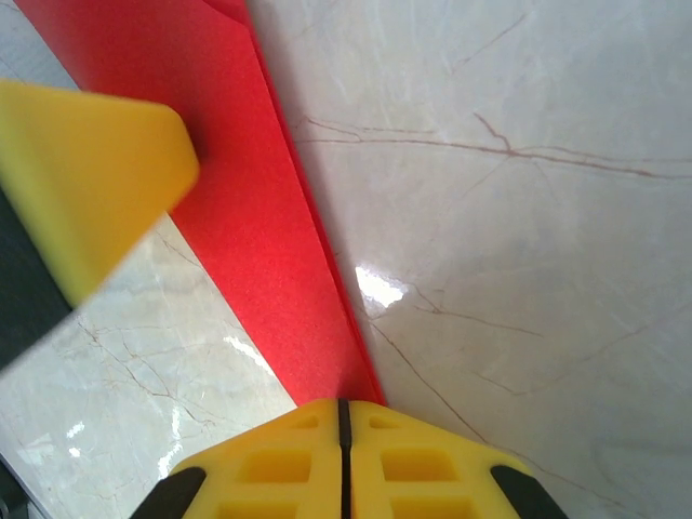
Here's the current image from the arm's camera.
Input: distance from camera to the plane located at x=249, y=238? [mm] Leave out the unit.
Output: 93
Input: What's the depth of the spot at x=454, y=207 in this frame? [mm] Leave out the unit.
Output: 69
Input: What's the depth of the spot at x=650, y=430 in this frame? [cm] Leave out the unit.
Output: 6.2
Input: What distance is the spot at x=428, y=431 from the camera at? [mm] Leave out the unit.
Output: 73
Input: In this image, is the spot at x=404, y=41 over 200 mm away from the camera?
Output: no
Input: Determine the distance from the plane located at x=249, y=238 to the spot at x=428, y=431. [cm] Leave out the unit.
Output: 5.3
